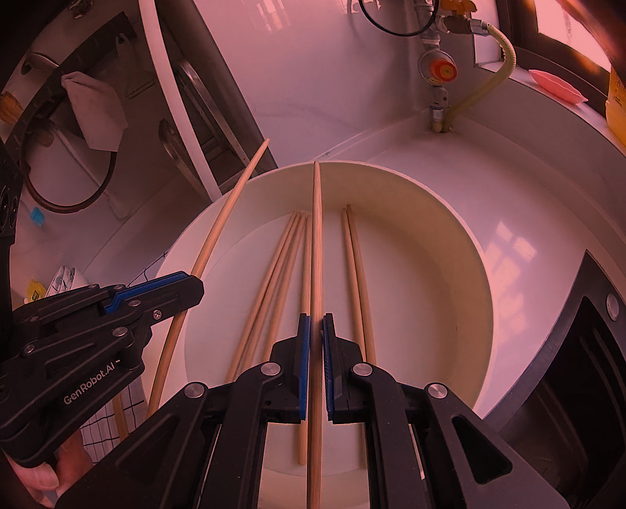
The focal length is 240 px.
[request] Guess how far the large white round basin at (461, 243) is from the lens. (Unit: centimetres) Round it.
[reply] 15 centimetres
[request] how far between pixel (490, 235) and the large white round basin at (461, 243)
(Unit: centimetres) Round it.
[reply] 11 centimetres
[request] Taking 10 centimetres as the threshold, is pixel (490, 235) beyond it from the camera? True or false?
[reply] true
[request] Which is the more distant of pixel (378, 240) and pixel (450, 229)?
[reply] pixel (378, 240)
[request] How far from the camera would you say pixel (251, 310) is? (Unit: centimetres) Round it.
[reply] 22 centimetres
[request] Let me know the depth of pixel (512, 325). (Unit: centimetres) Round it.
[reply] 16 centimetres
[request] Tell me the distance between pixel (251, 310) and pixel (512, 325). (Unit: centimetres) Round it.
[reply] 25 centimetres
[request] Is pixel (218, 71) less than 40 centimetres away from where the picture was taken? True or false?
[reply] true
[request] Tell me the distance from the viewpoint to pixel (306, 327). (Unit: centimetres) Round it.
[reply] 11 centimetres
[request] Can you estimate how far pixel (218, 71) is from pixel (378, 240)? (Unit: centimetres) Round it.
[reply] 25 centimetres
